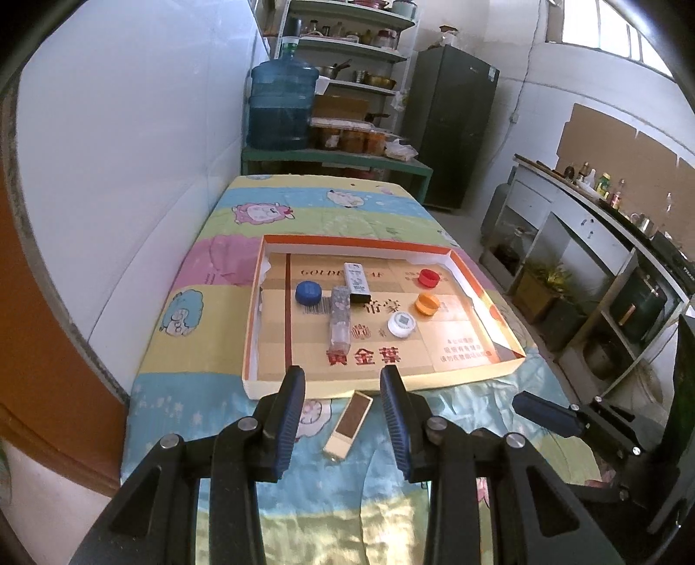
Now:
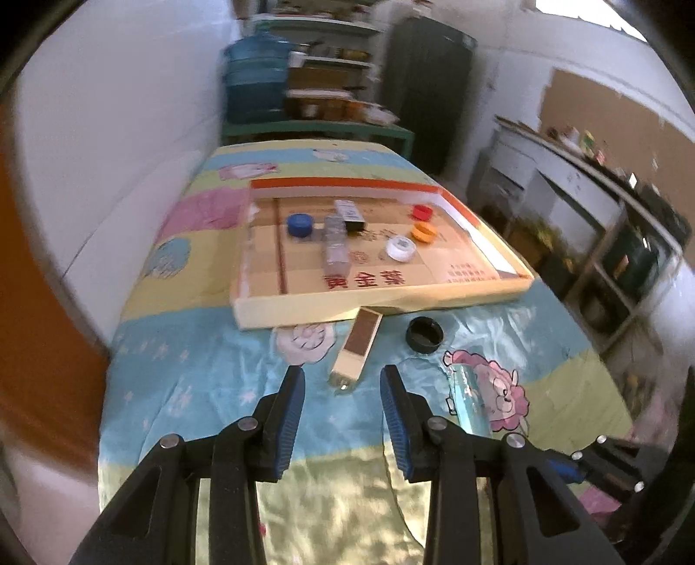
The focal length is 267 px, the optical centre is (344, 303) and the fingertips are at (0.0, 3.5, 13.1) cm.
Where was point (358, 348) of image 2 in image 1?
[348, 431]
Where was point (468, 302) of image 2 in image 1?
[457, 382]
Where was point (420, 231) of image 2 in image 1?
[423, 302]
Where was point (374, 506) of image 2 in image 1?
[347, 554]
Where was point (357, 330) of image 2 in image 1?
[349, 414]
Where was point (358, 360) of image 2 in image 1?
[346, 441]
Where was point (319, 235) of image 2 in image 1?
[326, 305]
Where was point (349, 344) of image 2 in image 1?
[341, 427]
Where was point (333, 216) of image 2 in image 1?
[341, 287]
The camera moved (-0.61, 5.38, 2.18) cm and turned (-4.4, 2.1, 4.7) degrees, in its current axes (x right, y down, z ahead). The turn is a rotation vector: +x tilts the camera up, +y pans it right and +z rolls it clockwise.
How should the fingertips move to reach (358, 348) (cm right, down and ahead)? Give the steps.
Match in image 1: (348, 431)
Lens distortion: too large to triangulate
Depth by eye ~ 17.5 cm
Right of the camera = (x - centre x) * depth / focal length = (358 - 344) * 17.5 / 267 = 0.9 cm
Down from the camera = (y - centre y) * depth / focal length = (348 - 303) * 17.5 / 267 = 2.9 cm
Offset = (right, down, depth) - fingertips = (0.9, 2.9, 17.5) - (0.0, 3.5, 13.1) = (0.9, -0.6, 4.4) cm
If I closed now, would that point be between the fingertips? no
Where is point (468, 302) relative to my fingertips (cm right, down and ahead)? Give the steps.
Match in image 1: (457, 382)
Lens distortion: too large to triangulate
Depth by eye ~ 23.5 cm
Right of the camera ~ 11.8 cm
Down from the camera ~ -0.1 cm
Offset = (right, down, depth) - fingertips = (11.8, -0.1, 23.5) - (0.0, 3.5, 13.1) = (11.8, -3.6, 10.4) cm
If I closed now, would that point be between the fingertips? no
